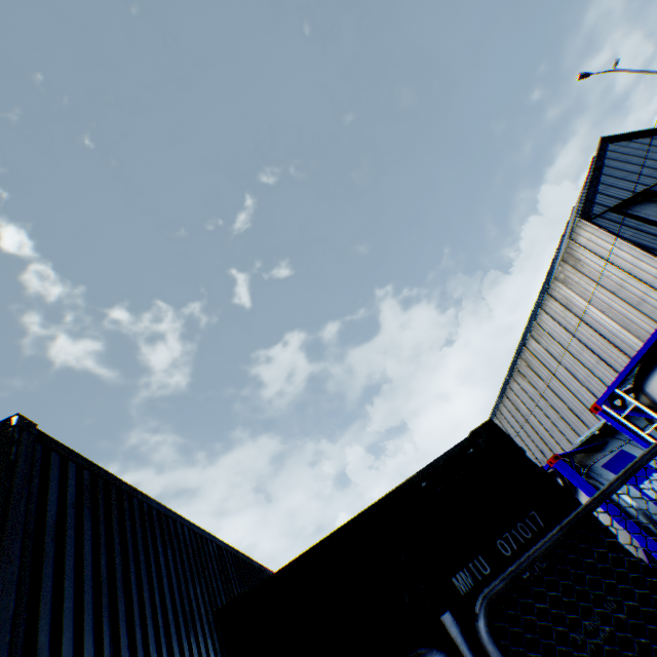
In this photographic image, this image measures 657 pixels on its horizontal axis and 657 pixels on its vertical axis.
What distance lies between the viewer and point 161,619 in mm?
4559

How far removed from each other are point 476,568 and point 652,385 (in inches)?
188

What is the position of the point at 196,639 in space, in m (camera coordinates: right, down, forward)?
(-2.08, 4.89, 5.17)

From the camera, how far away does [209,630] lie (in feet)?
18.6

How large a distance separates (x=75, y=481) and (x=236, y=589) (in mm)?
5525

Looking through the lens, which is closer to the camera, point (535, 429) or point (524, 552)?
point (524, 552)

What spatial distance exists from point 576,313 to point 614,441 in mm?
16775

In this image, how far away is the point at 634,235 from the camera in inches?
699

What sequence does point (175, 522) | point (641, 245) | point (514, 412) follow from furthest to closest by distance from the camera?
point (514, 412) > point (641, 245) > point (175, 522)

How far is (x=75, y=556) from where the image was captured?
370cm

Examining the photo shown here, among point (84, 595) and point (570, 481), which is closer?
point (84, 595)

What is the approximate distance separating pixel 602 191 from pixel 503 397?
1958 centimetres

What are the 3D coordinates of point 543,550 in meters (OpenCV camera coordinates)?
(1.39, 1.44, 2.12)

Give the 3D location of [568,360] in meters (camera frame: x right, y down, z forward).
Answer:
(16.94, 2.29, 23.22)

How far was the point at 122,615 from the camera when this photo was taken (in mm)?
3910

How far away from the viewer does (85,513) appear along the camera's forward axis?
417 cm

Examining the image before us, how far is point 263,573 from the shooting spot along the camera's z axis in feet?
34.3

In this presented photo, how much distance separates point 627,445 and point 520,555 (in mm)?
7820

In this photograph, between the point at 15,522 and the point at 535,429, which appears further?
the point at 535,429

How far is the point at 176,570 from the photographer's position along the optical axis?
5602mm

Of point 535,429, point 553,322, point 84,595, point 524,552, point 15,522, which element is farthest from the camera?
point 535,429

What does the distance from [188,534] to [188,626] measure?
1786mm

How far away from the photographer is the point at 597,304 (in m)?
19.6
